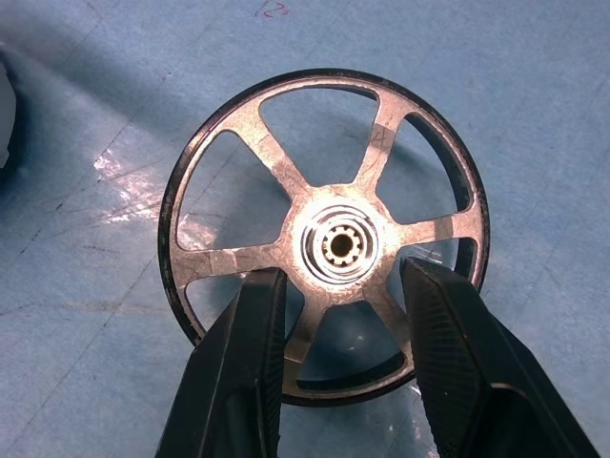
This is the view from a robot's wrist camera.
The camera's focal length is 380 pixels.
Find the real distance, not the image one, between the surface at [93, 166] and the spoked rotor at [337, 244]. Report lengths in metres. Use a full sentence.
The direct distance between the surface at [93, 166] and the spoked rotor at [337, 244] works out to 0.105 metres.
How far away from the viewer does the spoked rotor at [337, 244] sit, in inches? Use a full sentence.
The depth of the spoked rotor at [337, 244] is 3.9 inches.
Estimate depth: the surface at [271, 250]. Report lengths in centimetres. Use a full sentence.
The camera sees the surface at [271, 250] at a depth of 9.7 centimetres.
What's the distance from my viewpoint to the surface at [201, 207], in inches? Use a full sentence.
From the viewpoint of this photo, the surface at [201, 207] is 5.5 inches away.
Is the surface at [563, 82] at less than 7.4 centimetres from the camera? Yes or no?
no
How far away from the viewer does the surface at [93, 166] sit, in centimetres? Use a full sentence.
The surface at [93, 166] is at a depth of 14.5 centimetres.
